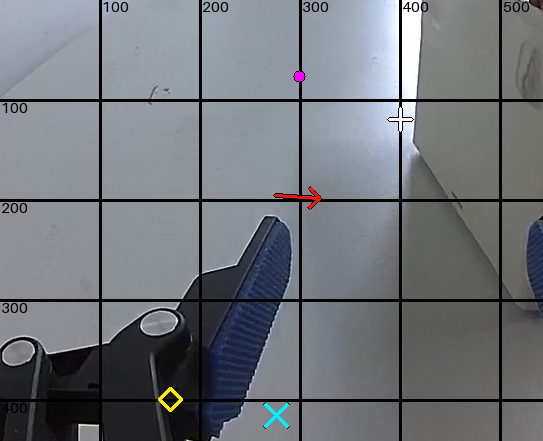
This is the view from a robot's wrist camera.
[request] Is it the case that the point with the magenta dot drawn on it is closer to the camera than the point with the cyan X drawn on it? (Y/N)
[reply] N
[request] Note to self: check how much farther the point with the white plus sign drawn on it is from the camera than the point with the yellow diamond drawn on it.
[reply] 36.3 centimeters
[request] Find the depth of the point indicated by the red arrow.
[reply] 36.4 centimeters
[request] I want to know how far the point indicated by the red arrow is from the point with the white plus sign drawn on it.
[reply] 13.6 centimeters
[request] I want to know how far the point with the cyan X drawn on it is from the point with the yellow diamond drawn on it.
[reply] 16.7 centimeters
